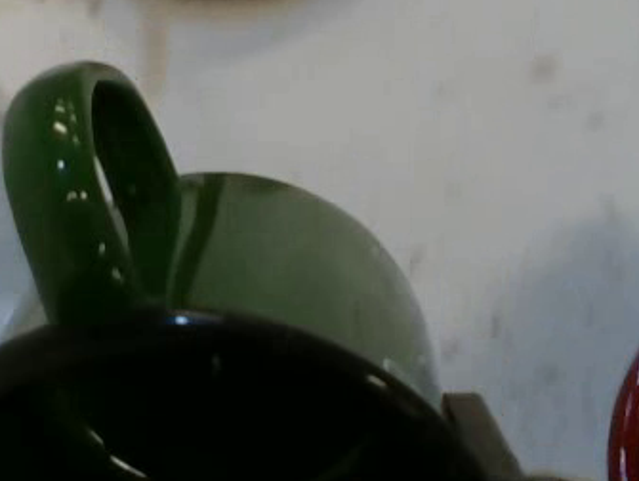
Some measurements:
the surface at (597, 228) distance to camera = 361 mm.
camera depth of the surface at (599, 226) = 361 mm.
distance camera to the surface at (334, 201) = 392 mm.
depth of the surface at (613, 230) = 360 mm.
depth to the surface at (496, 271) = 366 mm.
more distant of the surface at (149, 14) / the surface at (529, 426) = The surface at (149, 14).
